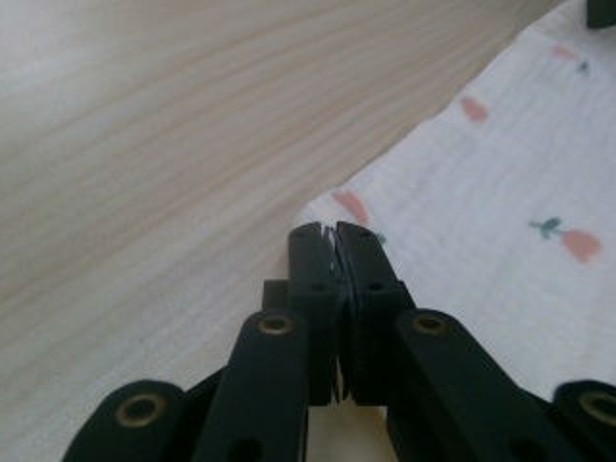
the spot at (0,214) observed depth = 0.112 metres
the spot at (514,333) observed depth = 0.138 metres
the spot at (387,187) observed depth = 0.155 metres
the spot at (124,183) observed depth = 0.127 metres
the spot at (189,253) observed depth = 0.122 metres
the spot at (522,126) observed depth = 0.199 metres
